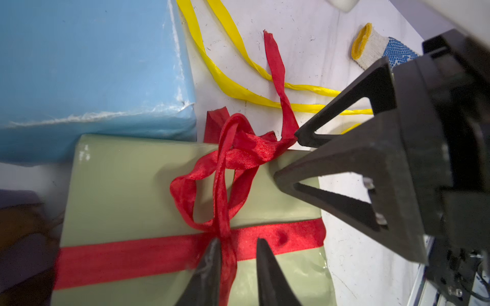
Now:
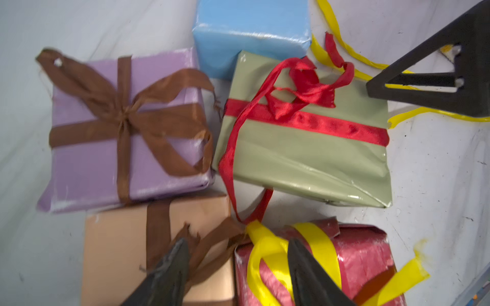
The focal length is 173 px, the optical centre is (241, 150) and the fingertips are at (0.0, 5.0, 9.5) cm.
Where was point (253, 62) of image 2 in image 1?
[103, 156]
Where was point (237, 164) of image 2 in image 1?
out of view
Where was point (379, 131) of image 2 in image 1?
[313, 226]
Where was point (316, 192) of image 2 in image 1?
out of view
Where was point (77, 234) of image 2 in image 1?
out of view
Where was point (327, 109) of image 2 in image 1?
[243, 212]
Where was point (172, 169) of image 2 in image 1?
out of view
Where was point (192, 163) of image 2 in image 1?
out of view
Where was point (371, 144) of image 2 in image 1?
[307, 251]
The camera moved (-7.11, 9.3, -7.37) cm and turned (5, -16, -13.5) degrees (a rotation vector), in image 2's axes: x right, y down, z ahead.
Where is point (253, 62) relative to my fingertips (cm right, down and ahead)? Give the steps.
Same point in image 1: (103, 156)
Lens distortion: small
Without the rotation = (103, 156) rotated by (-5, 16, 13.5) degrees = (169, 147)
Parallax in y = 147 - 62 = 85 px
Pixels from centre = 147 - 150 = -3 px
Depth = (focal length * move down - pixels from centre * move ahead) / parallax = (173 * 9.3 - (-3) * (-7.37)) / 85 = (1608.9 - 22.11) / 85 = 1586.79 / 85 = 18.7 cm
Right of the camera ~ 1.3 cm
Down from the camera ~ -9.0 cm
Offset = (right, down, depth) - fingertips = (1.3, -9.0, 18.7) - (0.0, 5.0, 9.5) = (1.3, -14.0, 9.2) cm
Between the fingers? no
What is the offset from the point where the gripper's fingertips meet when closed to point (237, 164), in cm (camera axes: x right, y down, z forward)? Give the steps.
Same point in image 1: out of view, so can't triangulate
Estimated depth ~ 16.5 cm
Right of the camera = (x - centre x) * depth / focal length = (237 - 241) * 16.5 / 173 = -0.4 cm
Down from the camera = (y - centre y) * depth / focal length = (164 - 150) * 16.5 / 173 = 1.3 cm
Offset = (right, down, depth) - fingertips = (-0.4, 1.3, 16.5) - (0.0, 5.0, 9.5) = (-0.4, -3.7, 7.0) cm
Between the fingers? no
